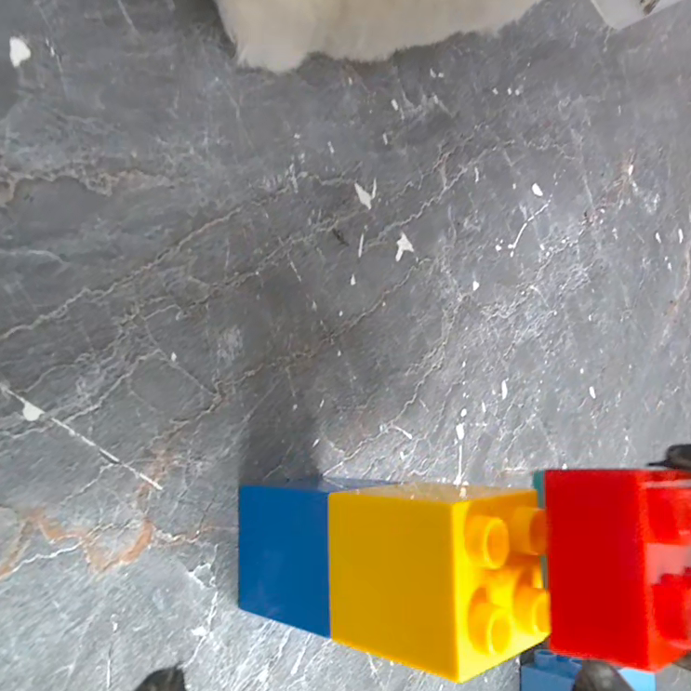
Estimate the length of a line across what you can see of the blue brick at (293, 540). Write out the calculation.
Physical size: about 3.8 cm
Opposite edges: (267, 617), (315, 479)
Size in the image = sqrt((315 - 267)^2 + (617 - 479)^2) = 146 px
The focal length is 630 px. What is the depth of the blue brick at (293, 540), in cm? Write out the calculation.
Distance = focal length * physical size / size in the image = 630 * 3.8 / 146 = 16.4 cm
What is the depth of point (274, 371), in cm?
18.9
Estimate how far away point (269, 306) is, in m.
0.190
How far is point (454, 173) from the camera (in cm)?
26.5
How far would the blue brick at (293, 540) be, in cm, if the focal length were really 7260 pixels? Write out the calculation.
Distance = focal length * physical size / size in the image = 7260 * 3.8 / 146 = 189.0 cm
